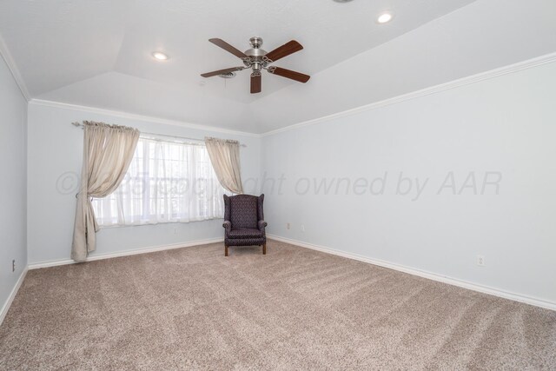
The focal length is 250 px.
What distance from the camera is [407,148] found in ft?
11.6

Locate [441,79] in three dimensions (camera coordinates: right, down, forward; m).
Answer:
(2.04, -1.32, 3.07)

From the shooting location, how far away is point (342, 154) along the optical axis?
436 cm

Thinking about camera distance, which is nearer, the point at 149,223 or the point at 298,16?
the point at 298,16

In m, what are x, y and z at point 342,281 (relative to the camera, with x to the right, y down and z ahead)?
(0.83, 1.24, 3.17)

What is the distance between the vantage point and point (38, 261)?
365cm

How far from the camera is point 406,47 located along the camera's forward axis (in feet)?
8.84

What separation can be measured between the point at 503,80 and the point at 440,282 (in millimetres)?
2481

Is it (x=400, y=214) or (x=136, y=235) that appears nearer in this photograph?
(x=400, y=214)

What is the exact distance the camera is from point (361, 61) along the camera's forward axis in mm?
3018

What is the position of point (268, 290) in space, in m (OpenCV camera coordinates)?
(-0.12, 1.24, 2.91)

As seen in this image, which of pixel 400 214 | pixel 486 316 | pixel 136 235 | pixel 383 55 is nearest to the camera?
pixel 486 316

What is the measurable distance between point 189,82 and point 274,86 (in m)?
1.27

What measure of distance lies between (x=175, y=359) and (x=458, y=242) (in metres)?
3.28

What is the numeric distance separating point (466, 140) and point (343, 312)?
2.52 meters

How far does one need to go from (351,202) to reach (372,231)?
59 centimetres

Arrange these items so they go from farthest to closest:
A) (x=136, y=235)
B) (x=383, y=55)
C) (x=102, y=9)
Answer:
(x=136, y=235) > (x=383, y=55) > (x=102, y=9)

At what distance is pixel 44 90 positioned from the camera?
3340 mm

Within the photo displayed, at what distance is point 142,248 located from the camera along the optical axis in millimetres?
4492

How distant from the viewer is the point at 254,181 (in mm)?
6125

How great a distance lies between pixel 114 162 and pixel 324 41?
3.79 metres

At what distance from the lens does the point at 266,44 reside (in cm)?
263
